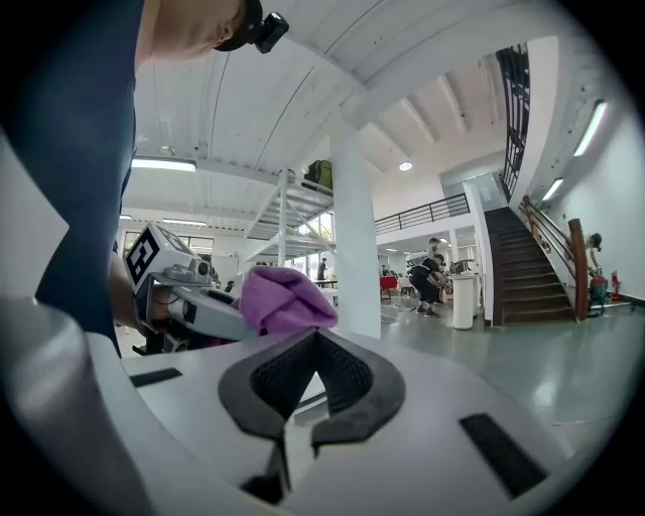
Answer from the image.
- Locate the cloth and estimate the distance from the camera (m).
- [283, 299], 0.14 metres
